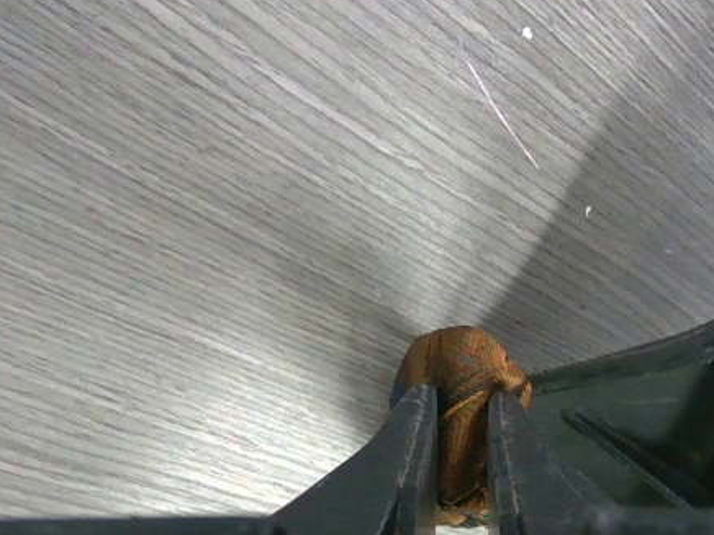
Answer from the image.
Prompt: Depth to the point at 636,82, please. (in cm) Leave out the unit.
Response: 20.7

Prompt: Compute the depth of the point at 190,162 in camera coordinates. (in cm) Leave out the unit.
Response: 17.7

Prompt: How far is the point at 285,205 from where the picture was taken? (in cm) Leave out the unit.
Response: 18.6

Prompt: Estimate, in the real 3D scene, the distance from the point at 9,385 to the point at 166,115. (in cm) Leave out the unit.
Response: 7.3

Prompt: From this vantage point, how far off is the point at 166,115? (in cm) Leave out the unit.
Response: 17.3

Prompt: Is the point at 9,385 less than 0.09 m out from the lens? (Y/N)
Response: N

